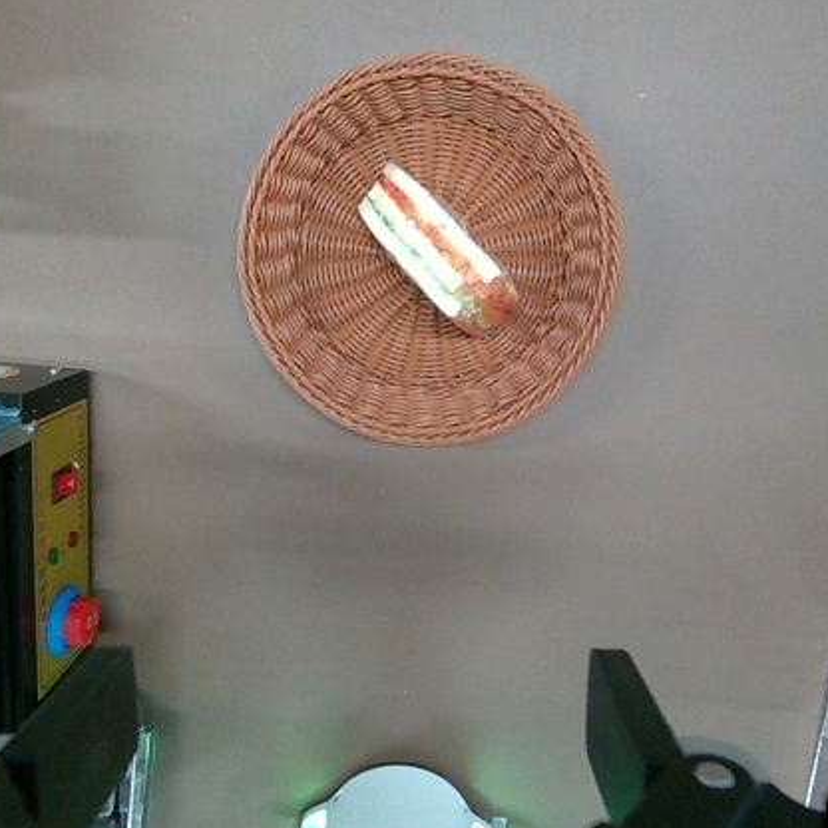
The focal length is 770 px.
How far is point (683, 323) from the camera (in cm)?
65.3
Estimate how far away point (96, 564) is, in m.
0.703
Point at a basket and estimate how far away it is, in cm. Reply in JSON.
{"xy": [319, 305], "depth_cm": 63.9}
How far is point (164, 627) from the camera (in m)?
0.716
